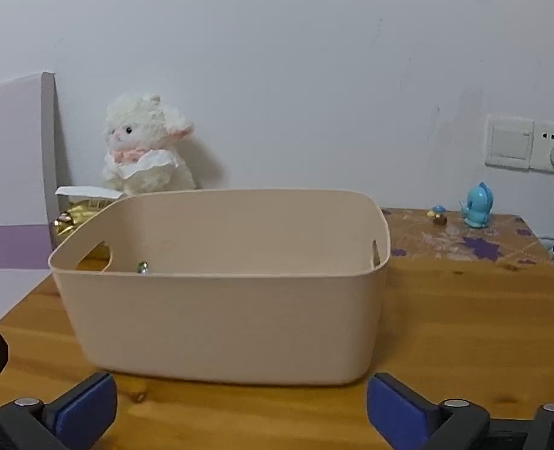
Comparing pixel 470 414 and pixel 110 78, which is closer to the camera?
pixel 470 414

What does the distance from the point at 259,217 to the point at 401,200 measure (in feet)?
1.16

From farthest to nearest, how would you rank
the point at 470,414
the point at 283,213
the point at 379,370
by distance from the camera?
1. the point at 283,213
2. the point at 379,370
3. the point at 470,414

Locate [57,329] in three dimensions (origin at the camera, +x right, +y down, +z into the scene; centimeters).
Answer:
(-25.5, 11.7, 47.0)

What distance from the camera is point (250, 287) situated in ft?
1.06

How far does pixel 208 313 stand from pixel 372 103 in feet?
1.69

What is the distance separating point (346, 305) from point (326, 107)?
48.5 centimetres

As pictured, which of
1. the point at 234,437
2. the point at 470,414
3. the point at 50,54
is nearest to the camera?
the point at 470,414

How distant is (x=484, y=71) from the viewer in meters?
0.67

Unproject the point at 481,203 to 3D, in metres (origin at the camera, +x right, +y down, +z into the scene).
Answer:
(0.327, -0.040, 0.671)

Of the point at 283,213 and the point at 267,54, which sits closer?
the point at 283,213

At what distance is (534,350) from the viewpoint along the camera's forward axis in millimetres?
397

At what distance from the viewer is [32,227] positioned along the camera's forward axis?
788mm

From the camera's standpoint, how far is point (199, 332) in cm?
34.7

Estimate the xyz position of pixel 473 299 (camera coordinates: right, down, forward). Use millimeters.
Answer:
(234, 83, 497)

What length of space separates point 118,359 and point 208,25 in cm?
57.0

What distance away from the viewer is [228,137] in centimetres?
78.2

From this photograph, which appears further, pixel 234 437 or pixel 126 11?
pixel 126 11

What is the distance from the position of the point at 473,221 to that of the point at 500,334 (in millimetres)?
300

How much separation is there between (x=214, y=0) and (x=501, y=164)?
560mm

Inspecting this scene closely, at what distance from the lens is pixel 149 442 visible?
318mm

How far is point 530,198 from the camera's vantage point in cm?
73.2

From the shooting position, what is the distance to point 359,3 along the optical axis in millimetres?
663
